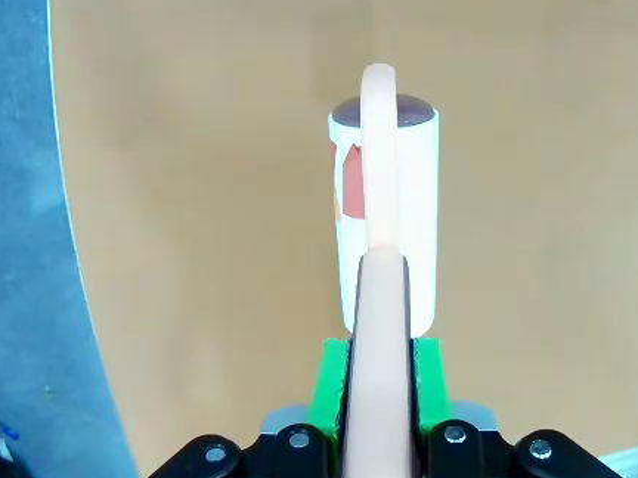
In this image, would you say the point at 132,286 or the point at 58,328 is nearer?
the point at 132,286

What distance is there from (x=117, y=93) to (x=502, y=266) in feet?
1.162

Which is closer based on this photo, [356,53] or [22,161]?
[356,53]

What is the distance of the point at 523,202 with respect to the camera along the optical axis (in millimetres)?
432

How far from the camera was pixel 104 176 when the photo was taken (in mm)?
415

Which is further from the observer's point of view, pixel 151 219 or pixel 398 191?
pixel 151 219

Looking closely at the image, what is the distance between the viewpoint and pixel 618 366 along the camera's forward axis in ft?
1.618

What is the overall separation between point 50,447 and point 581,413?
4.977 ft

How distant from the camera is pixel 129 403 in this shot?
47.1 cm

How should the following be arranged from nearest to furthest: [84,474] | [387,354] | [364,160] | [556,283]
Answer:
[387,354]
[364,160]
[556,283]
[84,474]

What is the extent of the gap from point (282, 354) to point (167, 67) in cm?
26.0

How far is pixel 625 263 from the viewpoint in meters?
0.454

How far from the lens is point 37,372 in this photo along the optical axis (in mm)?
1348

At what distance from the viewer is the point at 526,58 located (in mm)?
393

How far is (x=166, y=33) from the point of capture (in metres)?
0.379

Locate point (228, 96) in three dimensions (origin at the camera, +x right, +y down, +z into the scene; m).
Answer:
(-0.071, -0.108, 0.397)

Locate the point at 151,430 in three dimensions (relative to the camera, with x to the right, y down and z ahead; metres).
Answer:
(-0.163, 0.182, 0.475)

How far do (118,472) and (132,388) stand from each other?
4.054 ft

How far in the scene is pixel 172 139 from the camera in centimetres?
40.5

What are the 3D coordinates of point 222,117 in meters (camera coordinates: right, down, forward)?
(-0.075, -0.093, 0.401)

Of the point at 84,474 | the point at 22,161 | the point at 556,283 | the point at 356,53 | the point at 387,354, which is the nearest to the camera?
the point at 387,354

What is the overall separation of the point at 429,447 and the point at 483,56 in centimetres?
36.3

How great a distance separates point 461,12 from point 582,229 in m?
0.220
